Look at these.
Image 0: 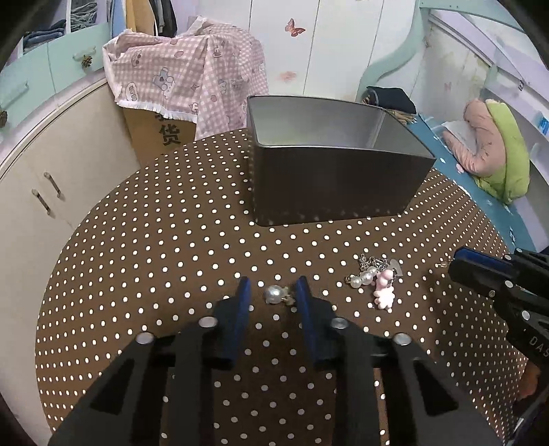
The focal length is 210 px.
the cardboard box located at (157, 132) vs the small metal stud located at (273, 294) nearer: The small metal stud
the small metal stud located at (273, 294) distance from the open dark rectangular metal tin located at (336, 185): 3.2 inches
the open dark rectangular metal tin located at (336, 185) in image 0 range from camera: 5.4 inches
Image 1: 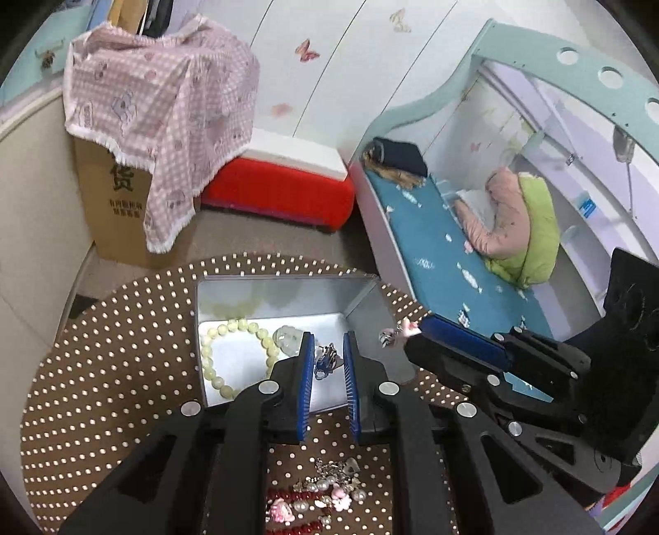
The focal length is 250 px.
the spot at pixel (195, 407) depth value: 2.6 inches
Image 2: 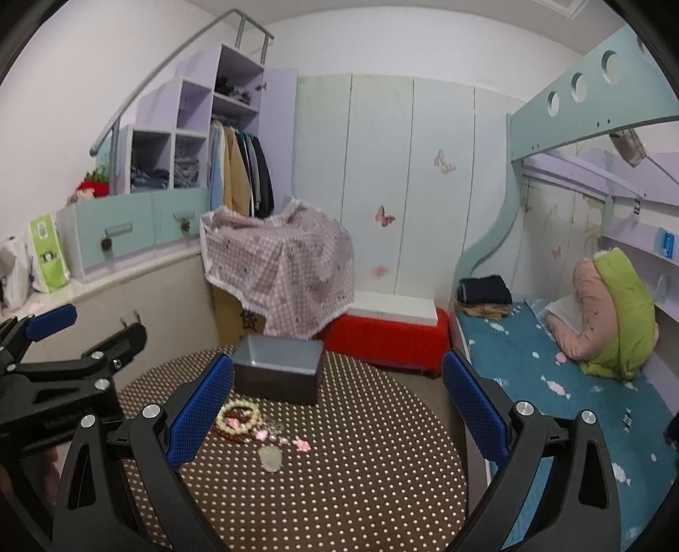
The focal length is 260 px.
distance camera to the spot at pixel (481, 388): 3.1 inches
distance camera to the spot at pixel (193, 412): 2.9 inches
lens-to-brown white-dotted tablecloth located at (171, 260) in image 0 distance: 5.4 inches
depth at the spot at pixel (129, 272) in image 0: 5.0 inches
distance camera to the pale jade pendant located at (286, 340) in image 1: 8.3 inches
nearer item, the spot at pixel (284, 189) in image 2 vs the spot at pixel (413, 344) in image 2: The spot at pixel (413, 344) in image 2
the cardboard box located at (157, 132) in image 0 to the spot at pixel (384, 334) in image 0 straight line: 38.4 inches
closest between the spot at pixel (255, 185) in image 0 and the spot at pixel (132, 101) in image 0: The spot at pixel (255, 185) in image 0
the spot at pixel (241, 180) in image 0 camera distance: 7.5 inches
